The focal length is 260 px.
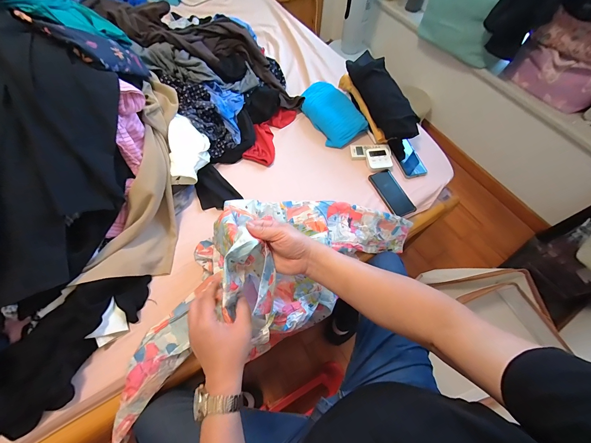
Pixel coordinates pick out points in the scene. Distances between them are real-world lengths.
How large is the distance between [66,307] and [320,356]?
0.846 m

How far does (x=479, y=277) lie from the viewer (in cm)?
105.5

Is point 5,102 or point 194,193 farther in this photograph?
point 194,193

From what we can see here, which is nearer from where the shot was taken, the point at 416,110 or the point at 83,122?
the point at 83,122

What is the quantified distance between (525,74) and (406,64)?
0.620 m

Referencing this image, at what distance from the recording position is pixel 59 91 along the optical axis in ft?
1.633

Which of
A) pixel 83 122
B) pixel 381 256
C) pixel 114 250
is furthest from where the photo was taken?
pixel 381 256

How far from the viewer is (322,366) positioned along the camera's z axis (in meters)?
1.037

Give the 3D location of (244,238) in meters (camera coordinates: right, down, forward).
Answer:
(-0.081, 0.027, 0.420)

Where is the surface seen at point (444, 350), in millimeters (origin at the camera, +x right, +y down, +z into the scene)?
(199, 172, 350)

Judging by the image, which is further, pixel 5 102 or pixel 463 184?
pixel 463 184

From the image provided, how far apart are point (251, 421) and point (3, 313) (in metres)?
0.508

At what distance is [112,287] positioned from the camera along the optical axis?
23.70 inches

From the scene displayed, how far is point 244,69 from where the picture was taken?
924 millimetres

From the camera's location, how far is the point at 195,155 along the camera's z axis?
742 millimetres

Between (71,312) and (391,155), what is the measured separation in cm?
91.5

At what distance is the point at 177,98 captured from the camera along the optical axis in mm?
761

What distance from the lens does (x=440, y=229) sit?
1.329m

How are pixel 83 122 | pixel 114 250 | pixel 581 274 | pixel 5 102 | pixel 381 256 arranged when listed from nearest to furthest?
1. pixel 5 102
2. pixel 83 122
3. pixel 114 250
4. pixel 381 256
5. pixel 581 274

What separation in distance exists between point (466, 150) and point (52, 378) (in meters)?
1.974

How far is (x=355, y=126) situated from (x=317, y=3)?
4.429ft

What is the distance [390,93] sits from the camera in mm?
821

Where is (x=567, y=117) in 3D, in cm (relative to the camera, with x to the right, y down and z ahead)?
(112.0, -42.6, 108.0)
